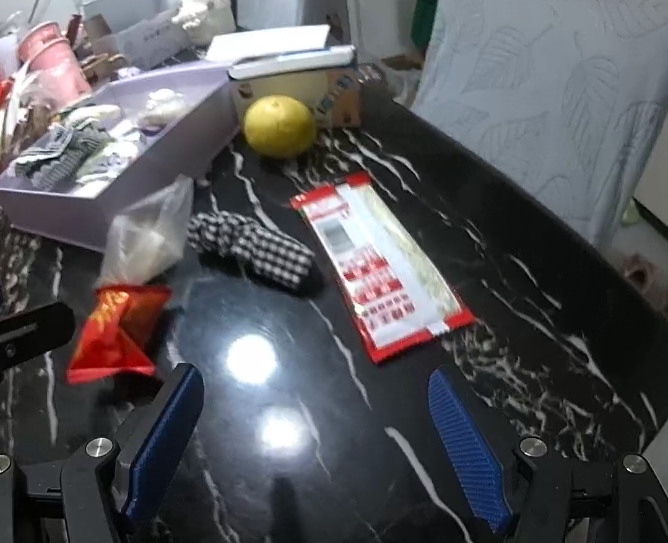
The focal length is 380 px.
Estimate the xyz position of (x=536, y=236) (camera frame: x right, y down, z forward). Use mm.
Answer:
(136, -23, 230)

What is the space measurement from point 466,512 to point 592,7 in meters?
0.553

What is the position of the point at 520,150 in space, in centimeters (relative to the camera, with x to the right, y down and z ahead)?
(25.8, -16.4, 46.1)

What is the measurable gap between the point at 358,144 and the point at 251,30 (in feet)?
2.057

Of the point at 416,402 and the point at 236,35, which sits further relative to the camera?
the point at 236,35

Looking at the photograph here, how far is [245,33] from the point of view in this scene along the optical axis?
0.547 meters

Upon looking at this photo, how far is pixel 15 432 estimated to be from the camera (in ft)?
0.537

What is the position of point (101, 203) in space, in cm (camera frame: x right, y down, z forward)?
(-15.6, -4.6, 21.9)

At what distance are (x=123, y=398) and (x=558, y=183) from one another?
51.3cm

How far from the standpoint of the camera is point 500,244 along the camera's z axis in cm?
22.7

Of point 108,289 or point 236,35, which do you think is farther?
point 236,35

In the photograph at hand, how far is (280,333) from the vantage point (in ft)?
0.664

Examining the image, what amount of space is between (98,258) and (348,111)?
0.249 m

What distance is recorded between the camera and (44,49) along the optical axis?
0.378 metres

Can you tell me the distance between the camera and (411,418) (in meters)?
0.165

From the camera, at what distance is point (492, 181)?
0.886 ft

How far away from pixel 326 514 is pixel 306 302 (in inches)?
4.53

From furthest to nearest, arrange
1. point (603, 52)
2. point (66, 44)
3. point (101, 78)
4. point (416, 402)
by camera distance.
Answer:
point (101, 78) > point (66, 44) > point (603, 52) > point (416, 402)

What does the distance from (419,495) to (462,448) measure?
0.072 metres

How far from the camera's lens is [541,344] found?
180 millimetres

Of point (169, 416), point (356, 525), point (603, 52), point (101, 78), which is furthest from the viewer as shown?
point (101, 78)

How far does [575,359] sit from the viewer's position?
0.558ft

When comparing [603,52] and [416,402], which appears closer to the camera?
[416,402]
